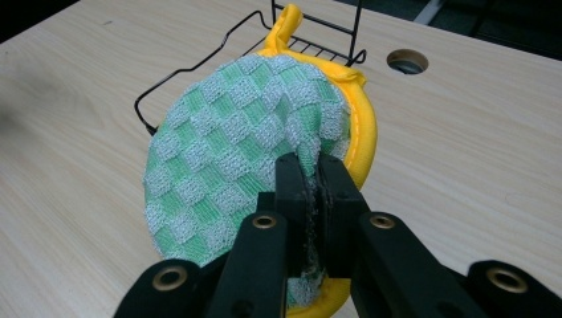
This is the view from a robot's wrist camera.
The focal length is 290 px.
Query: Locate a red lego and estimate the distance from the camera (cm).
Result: not in frame
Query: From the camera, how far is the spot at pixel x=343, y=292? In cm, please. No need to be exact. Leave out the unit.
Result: 10
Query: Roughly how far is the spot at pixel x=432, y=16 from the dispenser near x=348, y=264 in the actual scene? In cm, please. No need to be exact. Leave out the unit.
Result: dispenser not found
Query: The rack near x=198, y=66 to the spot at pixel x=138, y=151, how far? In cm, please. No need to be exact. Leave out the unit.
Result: 14
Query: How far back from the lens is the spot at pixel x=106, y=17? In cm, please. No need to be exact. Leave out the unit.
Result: 47
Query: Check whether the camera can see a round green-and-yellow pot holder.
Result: yes
